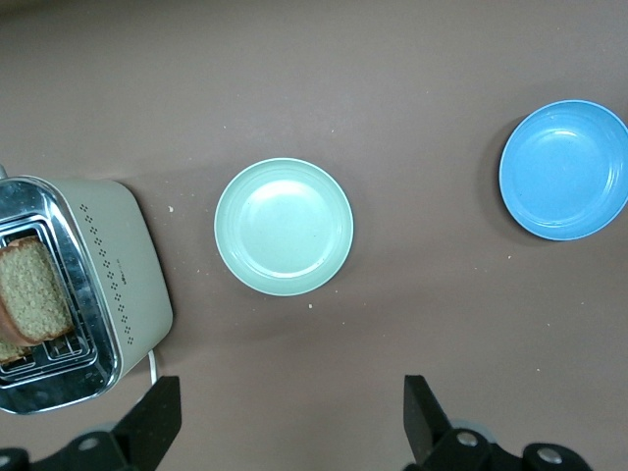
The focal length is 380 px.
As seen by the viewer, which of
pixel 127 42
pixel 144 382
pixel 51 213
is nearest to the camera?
pixel 51 213

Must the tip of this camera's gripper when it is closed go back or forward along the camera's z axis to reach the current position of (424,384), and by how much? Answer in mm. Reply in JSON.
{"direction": "back", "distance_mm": 23}

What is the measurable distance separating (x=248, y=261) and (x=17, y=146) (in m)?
0.376

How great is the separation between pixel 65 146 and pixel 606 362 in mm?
896

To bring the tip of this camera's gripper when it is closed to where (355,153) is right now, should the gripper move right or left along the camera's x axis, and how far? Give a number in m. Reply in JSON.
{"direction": "right", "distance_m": 0.067}

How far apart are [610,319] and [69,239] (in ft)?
2.483

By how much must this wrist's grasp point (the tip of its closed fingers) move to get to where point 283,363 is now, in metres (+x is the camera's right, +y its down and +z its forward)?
(-0.043, 0.133, 0.433)

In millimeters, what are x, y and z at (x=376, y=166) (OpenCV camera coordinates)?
(87, -108, 559)

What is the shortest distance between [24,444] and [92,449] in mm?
710

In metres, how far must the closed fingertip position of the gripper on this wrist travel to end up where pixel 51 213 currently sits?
0.354

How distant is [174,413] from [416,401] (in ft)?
0.298

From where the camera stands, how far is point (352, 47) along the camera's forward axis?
537mm

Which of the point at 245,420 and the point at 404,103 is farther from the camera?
the point at 245,420

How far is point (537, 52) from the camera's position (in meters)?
0.539

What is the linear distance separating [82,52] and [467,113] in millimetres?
557

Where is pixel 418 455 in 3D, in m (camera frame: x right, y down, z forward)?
(0.034, 0.072, 0.126)

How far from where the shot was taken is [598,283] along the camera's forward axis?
1.916 feet

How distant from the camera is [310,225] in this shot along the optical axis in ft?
1.843

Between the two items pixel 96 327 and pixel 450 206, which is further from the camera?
pixel 450 206

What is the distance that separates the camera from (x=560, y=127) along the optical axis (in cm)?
54.4

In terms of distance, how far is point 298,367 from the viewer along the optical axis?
1.965 feet

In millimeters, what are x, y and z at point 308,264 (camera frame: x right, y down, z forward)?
(-13, 37, 569)

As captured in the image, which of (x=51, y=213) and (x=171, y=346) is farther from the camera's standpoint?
(x=171, y=346)

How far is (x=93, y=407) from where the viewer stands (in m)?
0.603

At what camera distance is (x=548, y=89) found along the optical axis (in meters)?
0.544

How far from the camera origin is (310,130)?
55.2 centimetres

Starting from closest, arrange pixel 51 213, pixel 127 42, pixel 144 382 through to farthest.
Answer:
pixel 51 213 → pixel 127 42 → pixel 144 382
